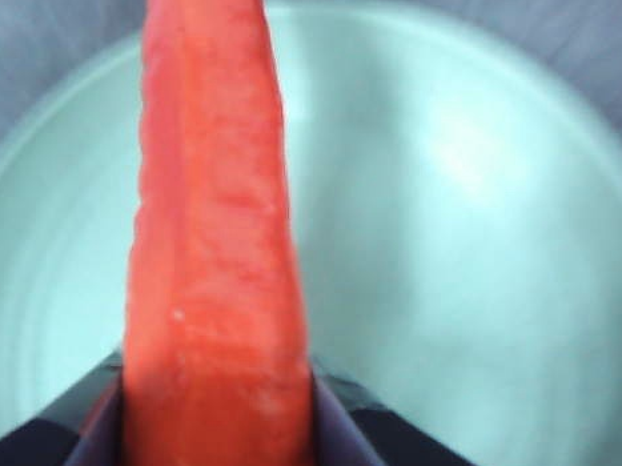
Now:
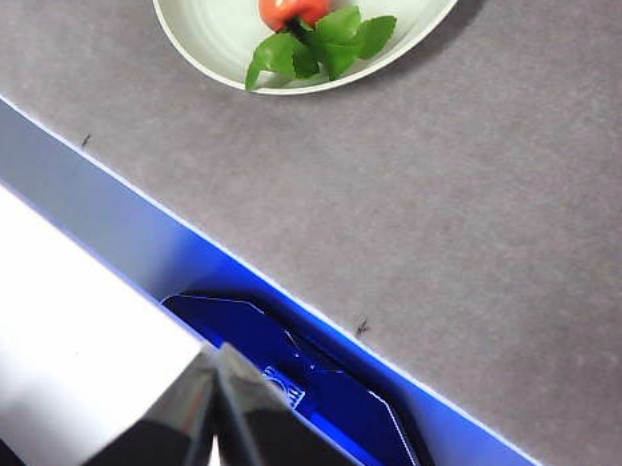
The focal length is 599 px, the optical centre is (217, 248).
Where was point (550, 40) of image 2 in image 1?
out of view
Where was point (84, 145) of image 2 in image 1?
out of view
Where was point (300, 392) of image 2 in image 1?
out of view
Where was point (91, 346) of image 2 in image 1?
out of view
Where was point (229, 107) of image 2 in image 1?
out of view
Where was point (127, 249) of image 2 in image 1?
hidden
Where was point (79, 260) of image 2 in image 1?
out of view
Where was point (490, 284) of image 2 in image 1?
out of view
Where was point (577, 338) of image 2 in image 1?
out of view
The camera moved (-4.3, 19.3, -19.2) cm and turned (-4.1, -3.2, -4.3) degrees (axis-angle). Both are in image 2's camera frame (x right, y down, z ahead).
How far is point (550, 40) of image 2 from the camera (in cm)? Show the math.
In image 1: out of view, so can't triangulate
Estimated depth ≈ 32.3 cm
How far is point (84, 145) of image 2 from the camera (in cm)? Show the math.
In image 1: out of view, so can't triangulate
Estimated depth ≈ 40.7 cm
